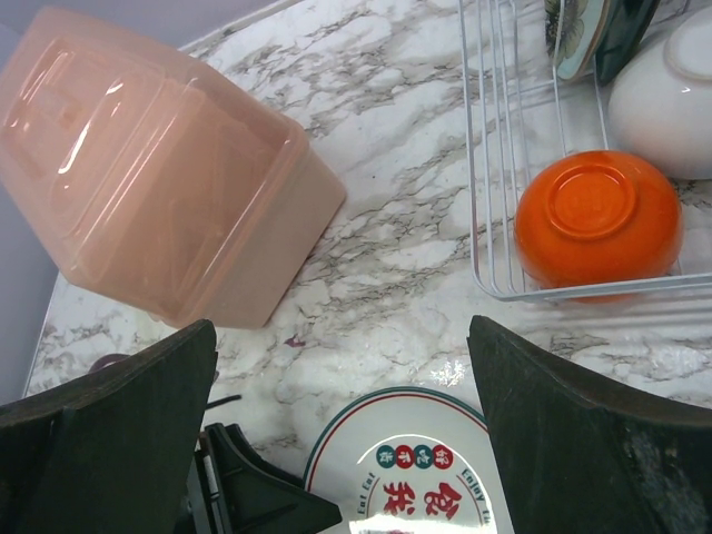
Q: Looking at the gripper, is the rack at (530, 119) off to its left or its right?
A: For the rack at (530, 119), it's right.
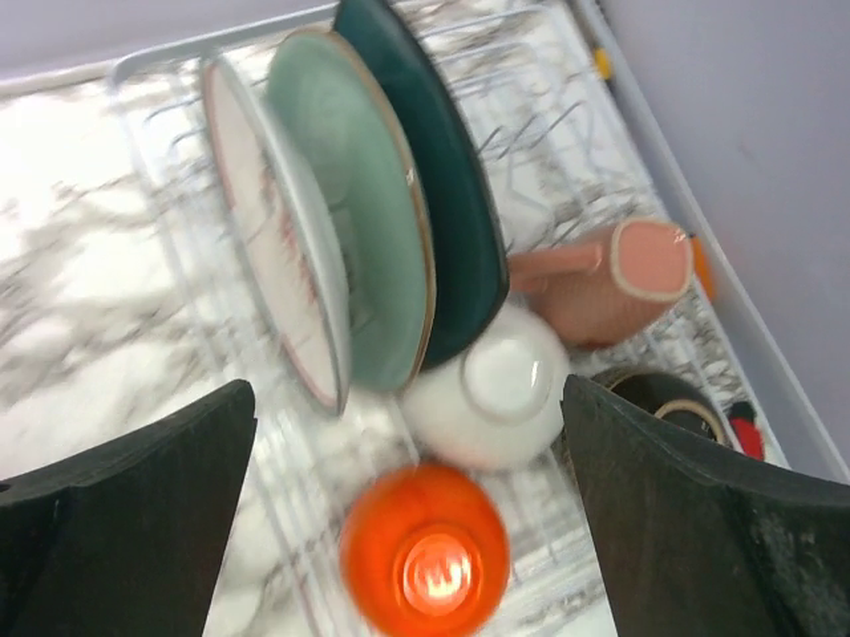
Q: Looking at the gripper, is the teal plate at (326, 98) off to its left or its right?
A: For the teal plate at (326, 98), it's left.
